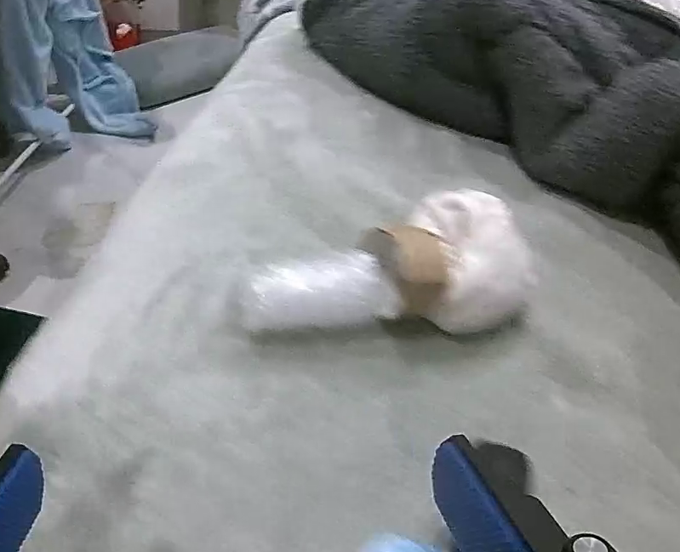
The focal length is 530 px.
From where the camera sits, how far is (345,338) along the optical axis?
0.238m

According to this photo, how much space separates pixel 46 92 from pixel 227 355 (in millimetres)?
1139

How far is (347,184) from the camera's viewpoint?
331 millimetres

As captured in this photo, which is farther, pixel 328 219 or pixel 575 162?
pixel 575 162

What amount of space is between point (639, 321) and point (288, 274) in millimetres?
218

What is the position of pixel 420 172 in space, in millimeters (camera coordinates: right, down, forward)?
(58, -72, 358)

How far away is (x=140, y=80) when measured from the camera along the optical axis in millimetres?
1269

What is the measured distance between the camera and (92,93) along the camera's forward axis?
1.188m

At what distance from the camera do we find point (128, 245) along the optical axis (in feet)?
0.926

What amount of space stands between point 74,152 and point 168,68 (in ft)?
1.286

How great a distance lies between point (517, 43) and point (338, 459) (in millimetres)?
323

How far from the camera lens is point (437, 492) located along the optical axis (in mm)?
115

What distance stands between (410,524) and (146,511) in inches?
3.82

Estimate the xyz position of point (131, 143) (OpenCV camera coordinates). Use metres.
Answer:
(-0.492, -0.327, 1.161)

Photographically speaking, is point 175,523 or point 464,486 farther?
point 175,523

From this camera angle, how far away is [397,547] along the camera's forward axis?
0.159 meters

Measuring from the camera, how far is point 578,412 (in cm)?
22.7

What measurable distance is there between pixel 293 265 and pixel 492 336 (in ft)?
0.348

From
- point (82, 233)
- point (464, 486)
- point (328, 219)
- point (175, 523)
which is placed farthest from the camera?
point (82, 233)

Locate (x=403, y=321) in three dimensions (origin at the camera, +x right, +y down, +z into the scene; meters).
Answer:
(0.031, 0.022, 0.251)

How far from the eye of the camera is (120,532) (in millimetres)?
156

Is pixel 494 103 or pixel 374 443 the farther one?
pixel 494 103

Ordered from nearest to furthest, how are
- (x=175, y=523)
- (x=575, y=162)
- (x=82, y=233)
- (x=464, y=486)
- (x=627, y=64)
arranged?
1. (x=464, y=486)
2. (x=175, y=523)
3. (x=575, y=162)
4. (x=627, y=64)
5. (x=82, y=233)
